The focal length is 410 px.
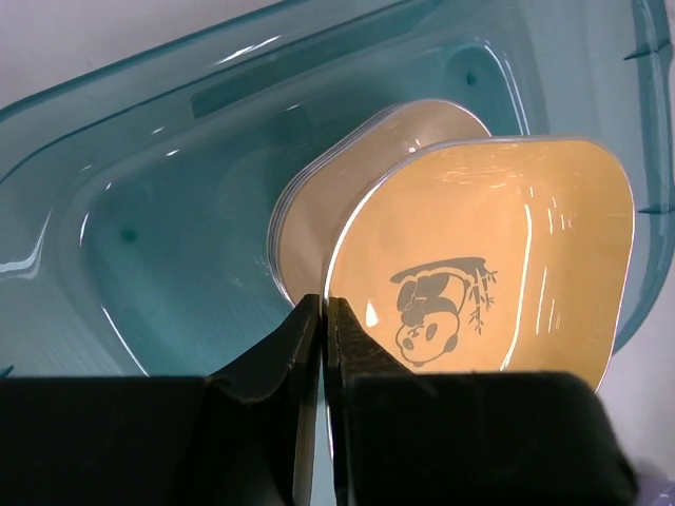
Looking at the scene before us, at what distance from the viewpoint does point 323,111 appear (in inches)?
9.53

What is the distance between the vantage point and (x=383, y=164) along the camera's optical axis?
0.214 metres

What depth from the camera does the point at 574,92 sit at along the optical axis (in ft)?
1.029

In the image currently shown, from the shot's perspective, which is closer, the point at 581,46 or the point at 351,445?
the point at 351,445

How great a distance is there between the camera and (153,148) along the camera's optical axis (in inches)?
8.26

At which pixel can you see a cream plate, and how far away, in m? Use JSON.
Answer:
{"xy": [348, 170], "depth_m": 0.211}

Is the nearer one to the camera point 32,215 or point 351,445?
point 351,445

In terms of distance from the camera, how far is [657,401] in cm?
46.7

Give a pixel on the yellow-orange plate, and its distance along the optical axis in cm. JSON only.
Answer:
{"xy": [496, 242], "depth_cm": 18.8}

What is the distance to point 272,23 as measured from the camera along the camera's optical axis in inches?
8.67

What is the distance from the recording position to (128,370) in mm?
233

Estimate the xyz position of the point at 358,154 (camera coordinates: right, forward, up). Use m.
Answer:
(0.009, 0.215, 0.055)

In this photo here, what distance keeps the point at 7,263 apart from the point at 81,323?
4.5cm

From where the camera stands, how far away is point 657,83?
0.347 m

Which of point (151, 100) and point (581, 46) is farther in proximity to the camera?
point (581, 46)

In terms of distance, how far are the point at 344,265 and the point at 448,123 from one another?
11.1 centimetres

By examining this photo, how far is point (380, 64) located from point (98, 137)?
161 millimetres

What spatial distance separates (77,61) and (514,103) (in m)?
0.269

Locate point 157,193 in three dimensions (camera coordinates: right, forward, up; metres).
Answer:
(-0.097, 0.218, 0.035)
